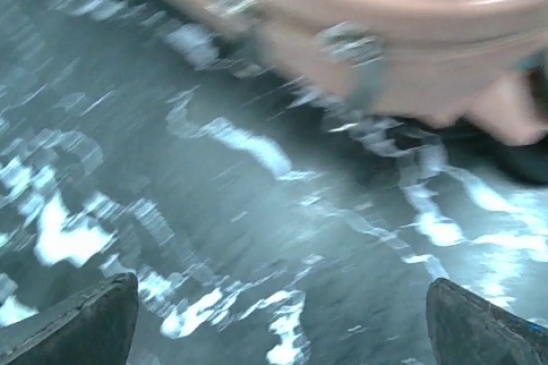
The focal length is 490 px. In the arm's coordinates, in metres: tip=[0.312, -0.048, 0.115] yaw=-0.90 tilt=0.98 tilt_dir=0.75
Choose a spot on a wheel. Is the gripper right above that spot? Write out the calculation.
Wheel: at (545, 162)
Going straight down, the gripper lands at: (304, 281)
Gap right in the image: about 0.116 m
Gap up in the image: about 0.056 m
Image right, in the arm's axes = (cos(yaw), sin(yaw)) = (cos(-0.90), sin(-0.90)) = (0.622, -0.783)
Image up, in the arm's axes = (-sin(yaw), cos(yaw)) = (0.783, 0.622)
Move = gap right * image right + gap up * image up = 0.116 * (0.622, -0.783) + 0.056 * (0.783, 0.622) = (0.116, -0.056) m
New position = tip + move = (0.312, -0.048) + (0.116, -0.056) = (0.428, -0.104) m
Distance to move = sqrt(0.116^2 + (-0.056)^2) = 0.129 m
Lined up (within 0.02 m)? 0.129 >= 0.02, so no
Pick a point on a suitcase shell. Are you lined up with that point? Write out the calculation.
Suitcase shell: at (457, 11)
Going straight down, the gripper lands at: (304, 281)
Gap right in the image: about 0.049 m
Gap up in the image: about 0.072 m
Image right, in the arm's axes = (cos(yaw), sin(yaw)) = (cos(-0.90), sin(-0.90)) = (0.622, -0.783)
Image up, in the arm's axes = (-sin(yaw), cos(yaw)) = (0.783, 0.622)
Move = gap right * image right + gap up * image up = 0.049 * (0.622, -0.783) + 0.072 * (0.783, 0.622) = (0.087, 0.006) m
New position = tip + move = (0.312, -0.048) + (0.087, 0.006) = (0.399, -0.042) m
Distance to move = sqrt(0.087^2 + 0.006^2) = 0.087 m
Lined up (within 0.02 m)? 0.087 >= 0.02, so no
